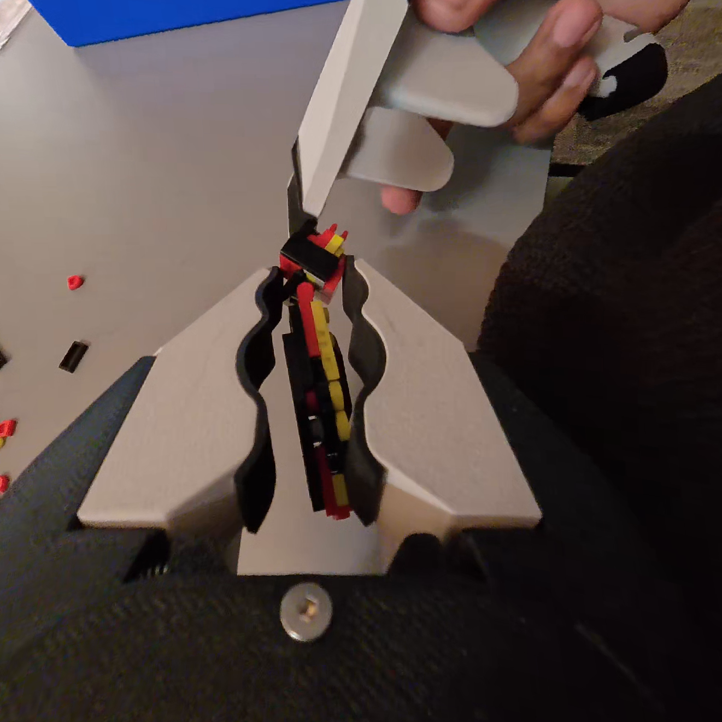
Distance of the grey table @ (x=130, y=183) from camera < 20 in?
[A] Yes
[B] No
A
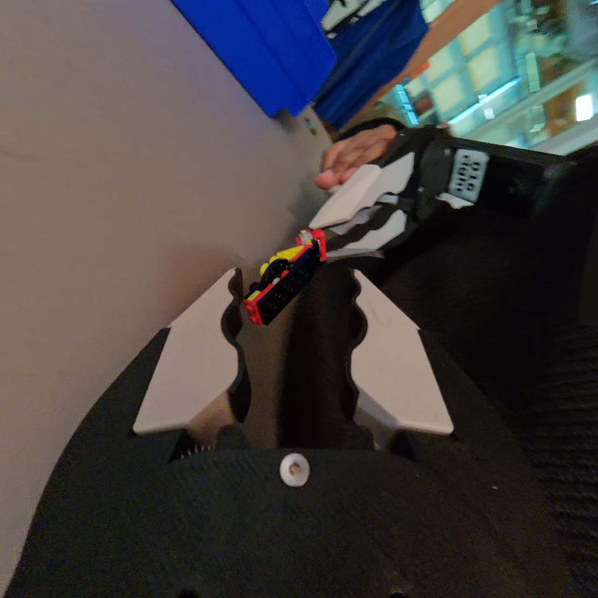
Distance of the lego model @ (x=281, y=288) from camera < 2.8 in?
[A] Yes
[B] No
B
